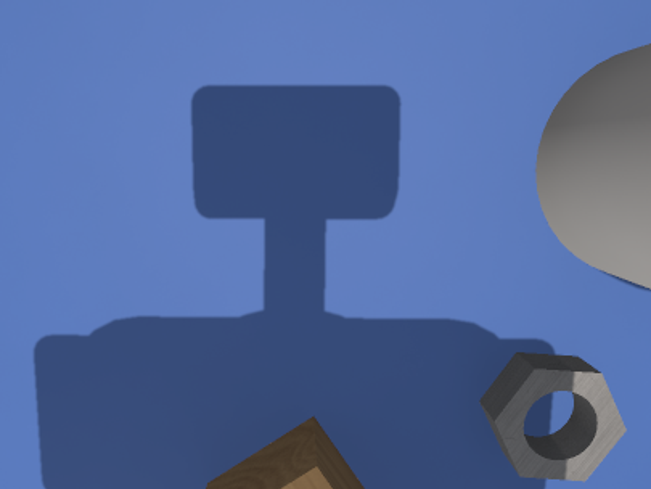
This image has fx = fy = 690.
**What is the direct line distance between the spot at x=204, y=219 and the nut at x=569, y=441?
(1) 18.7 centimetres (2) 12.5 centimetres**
(2)

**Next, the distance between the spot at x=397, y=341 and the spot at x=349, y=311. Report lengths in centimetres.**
1.7 centimetres

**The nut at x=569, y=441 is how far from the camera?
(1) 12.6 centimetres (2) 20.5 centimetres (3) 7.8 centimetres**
(2)

